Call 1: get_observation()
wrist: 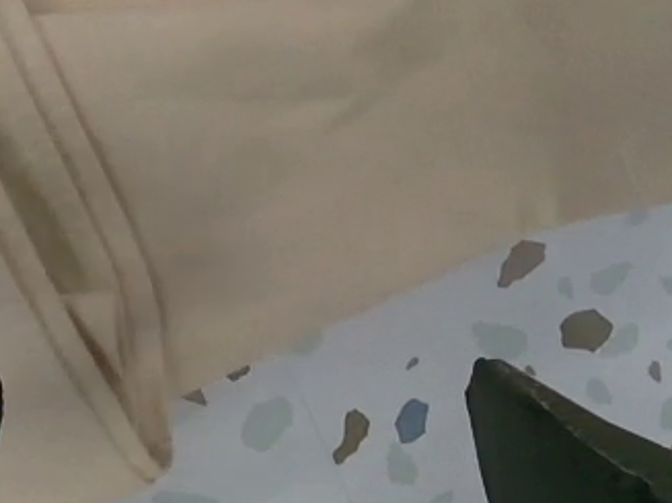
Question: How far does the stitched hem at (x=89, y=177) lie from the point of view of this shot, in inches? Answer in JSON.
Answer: {"result_in": 8.1}

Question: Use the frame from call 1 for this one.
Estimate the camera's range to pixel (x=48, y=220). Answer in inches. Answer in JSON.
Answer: {"result_in": 8.0}

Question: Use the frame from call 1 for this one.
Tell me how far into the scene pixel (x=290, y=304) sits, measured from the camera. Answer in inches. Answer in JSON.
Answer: {"result_in": 9.8}

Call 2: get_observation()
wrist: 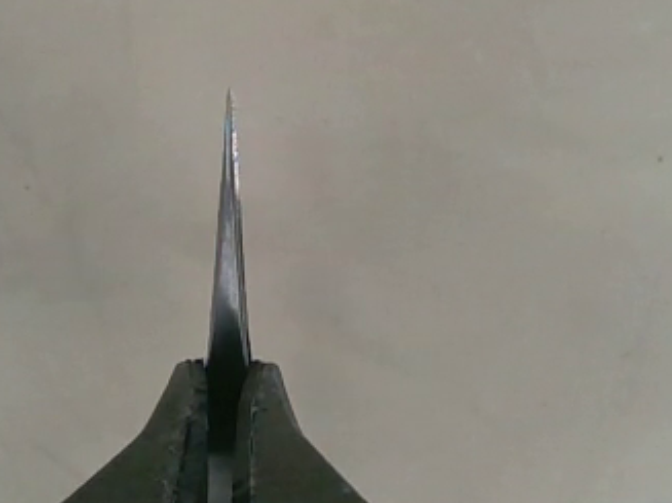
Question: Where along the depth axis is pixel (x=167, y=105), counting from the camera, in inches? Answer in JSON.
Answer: {"result_in": 7.8}

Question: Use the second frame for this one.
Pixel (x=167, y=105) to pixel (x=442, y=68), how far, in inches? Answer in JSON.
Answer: {"result_in": 2.8}

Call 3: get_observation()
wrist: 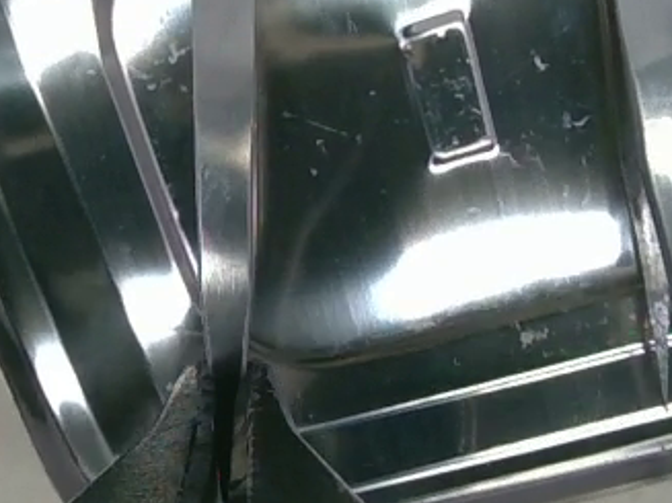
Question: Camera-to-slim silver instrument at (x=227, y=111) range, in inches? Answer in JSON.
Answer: {"result_in": 5.3}

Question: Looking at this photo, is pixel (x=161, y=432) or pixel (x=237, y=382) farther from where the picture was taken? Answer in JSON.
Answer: {"result": "pixel (x=237, y=382)"}

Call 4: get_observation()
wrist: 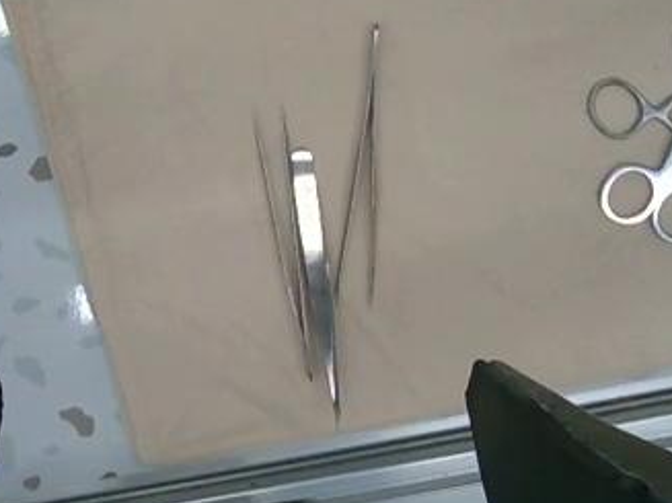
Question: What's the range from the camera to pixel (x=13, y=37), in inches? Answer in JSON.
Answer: {"result_in": 13.9}

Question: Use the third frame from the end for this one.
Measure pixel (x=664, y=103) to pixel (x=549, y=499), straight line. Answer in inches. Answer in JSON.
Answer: {"result_in": 5.3}

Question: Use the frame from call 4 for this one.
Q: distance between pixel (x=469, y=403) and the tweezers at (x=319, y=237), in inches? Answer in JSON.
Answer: {"result_in": 9.1}

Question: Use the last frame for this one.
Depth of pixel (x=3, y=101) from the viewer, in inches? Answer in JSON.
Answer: {"result_in": 14.3}

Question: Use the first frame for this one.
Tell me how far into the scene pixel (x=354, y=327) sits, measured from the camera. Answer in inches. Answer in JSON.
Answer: {"result_in": 10.3}

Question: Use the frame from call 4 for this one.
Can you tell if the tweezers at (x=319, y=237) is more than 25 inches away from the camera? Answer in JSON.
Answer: {"result": false}

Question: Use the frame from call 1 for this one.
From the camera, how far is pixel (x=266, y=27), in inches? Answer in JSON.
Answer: {"result_in": 8.7}

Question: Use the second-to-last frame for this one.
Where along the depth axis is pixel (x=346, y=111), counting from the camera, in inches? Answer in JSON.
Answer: {"result_in": 5.5}

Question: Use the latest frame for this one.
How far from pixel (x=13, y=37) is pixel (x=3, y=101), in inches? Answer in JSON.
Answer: {"result_in": 1.2}

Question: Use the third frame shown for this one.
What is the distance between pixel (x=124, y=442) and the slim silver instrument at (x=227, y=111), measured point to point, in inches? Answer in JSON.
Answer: {"result_in": 2.8}

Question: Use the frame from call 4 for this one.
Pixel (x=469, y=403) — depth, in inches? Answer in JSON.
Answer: {"result_in": 6.0}

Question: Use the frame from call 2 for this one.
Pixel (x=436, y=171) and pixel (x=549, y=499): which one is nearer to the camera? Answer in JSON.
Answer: {"result": "pixel (x=436, y=171)"}

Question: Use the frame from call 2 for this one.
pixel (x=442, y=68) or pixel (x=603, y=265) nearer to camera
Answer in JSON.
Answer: {"result": "pixel (x=442, y=68)"}

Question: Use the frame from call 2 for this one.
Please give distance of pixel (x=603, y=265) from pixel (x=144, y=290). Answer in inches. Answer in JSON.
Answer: {"result_in": 5.3}

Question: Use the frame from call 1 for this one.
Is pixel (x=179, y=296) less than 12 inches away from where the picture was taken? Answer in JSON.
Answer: {"result": true}

